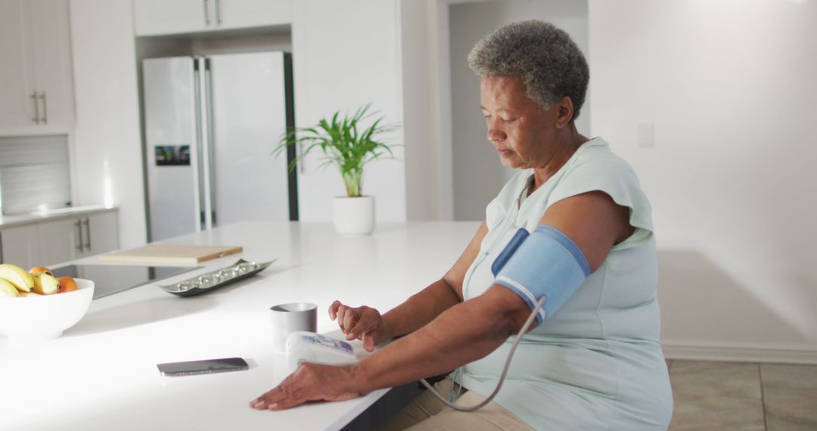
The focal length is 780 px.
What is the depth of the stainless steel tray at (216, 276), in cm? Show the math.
Opposite edges: (170, 293), (273, 260)
Actual size parallel to the image plane ≈ 26.1 cm
Size in pixels = √((273 − 170)² + (293 − 260)²) = 108 px
Distance = focal length × actual size / size in pixels = 780 × 26.1 / 108 = 188.5 cm
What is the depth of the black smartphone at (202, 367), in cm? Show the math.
Opposite edges: (158, 370), (248, 363)
Actual size parallel to the image plane ≈ 14.4 cm
Size in pixels = √((248 − 158)² + (370 − 363)²) = 90 px
Distance = focal length × actual size / size in pixels = 780 × 14.4 / 90 = 124.8 cm
